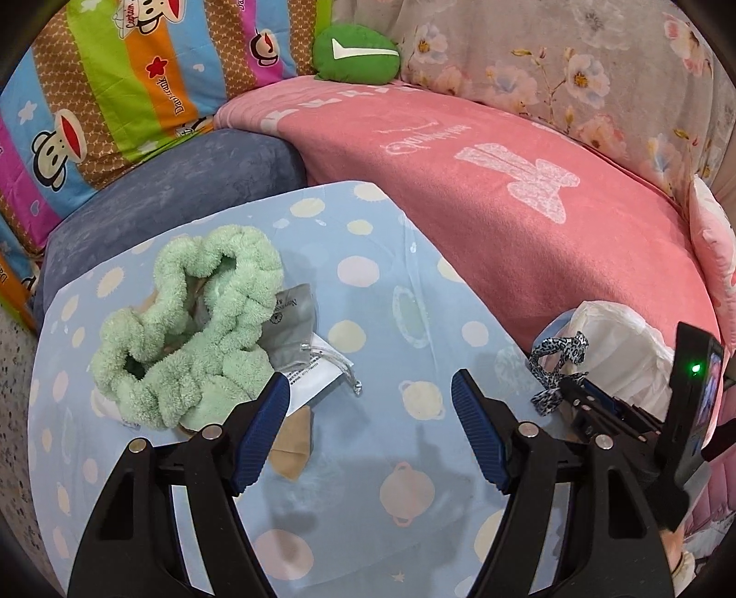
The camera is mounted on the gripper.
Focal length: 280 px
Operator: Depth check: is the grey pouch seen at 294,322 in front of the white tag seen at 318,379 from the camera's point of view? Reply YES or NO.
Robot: NO.
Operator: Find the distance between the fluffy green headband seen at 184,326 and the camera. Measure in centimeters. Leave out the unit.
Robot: 16.5
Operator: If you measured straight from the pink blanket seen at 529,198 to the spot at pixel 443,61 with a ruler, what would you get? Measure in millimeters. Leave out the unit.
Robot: 824
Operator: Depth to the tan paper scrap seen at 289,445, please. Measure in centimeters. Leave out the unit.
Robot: 18.0
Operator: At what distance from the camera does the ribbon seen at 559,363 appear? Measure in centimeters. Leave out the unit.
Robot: 23.6
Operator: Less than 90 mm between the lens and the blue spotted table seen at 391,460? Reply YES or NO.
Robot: NO.
